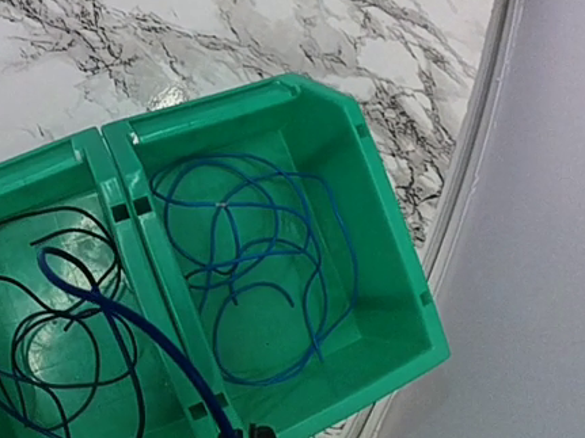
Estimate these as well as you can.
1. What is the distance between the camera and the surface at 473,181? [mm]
363 mm
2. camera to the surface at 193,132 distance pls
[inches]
9.4 in
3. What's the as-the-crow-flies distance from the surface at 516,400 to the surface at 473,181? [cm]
18.3 cm
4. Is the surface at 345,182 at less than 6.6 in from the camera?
nope
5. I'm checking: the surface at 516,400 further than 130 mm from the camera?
yep
